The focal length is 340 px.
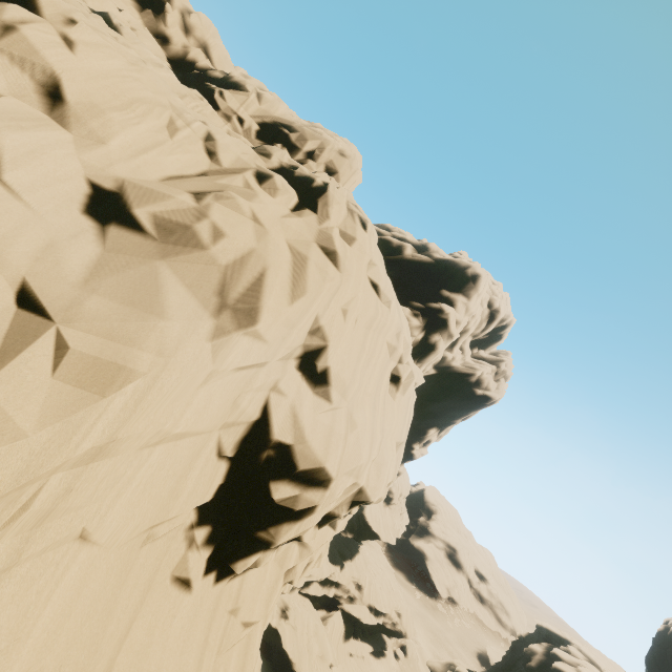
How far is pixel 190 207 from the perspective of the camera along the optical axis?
823 centimetres

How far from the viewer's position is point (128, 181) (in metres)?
7.91

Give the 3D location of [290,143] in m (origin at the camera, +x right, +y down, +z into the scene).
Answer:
(-2.62, -11.04, 19.25)

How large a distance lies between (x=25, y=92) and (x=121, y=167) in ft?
7.68

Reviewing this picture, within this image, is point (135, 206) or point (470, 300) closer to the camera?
point (135, 206)

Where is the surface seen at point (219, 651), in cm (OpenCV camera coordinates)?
(-305, 829, 883)

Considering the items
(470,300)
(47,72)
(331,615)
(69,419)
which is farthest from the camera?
(331,615)

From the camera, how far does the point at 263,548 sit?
9.62 metres

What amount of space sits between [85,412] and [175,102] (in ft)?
39.9

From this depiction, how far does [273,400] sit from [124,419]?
4.27 metres

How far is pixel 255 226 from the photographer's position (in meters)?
9.24

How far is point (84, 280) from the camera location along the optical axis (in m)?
5.88

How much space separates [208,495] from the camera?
815 cm

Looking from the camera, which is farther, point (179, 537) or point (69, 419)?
point (179, 537)

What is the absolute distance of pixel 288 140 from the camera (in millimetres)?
19312

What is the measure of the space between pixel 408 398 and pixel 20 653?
13.7 m

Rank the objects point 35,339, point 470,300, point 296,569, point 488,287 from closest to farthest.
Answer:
point 35,339 < point 296,569 < point 470,300 < point 488,287

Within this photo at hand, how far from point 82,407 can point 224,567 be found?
701 cm

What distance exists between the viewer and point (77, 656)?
5473 millimetres

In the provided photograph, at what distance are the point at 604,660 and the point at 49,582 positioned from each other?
59.8 meters

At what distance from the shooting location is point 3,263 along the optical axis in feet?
17.3

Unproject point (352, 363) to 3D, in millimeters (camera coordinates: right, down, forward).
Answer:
(533, 912, 11008)

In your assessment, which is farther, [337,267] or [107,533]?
[337,267]
